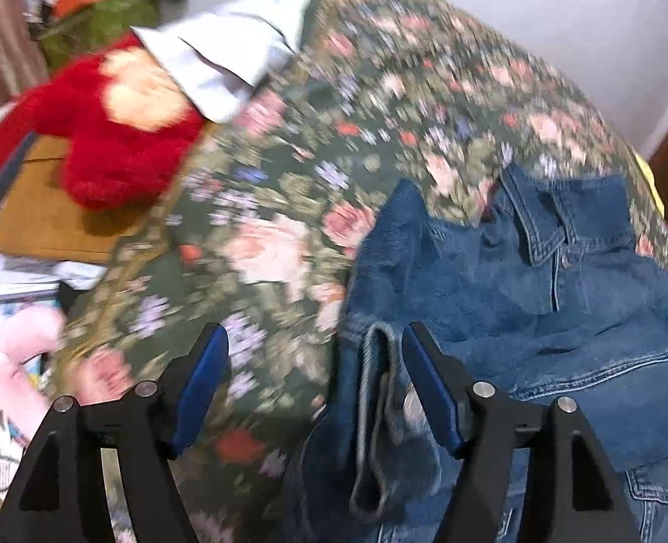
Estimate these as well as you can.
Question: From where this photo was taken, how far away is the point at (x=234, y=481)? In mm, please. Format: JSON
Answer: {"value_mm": 131}

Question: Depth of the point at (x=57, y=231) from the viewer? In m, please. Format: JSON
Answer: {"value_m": 0.262}

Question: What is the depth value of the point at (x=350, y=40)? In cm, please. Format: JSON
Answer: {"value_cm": 37.2}

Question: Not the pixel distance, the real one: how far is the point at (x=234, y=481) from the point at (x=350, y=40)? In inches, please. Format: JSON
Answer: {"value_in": 20.7}

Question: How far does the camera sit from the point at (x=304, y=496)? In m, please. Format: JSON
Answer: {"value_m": 0.124}

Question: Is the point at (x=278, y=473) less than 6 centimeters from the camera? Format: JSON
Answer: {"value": false}

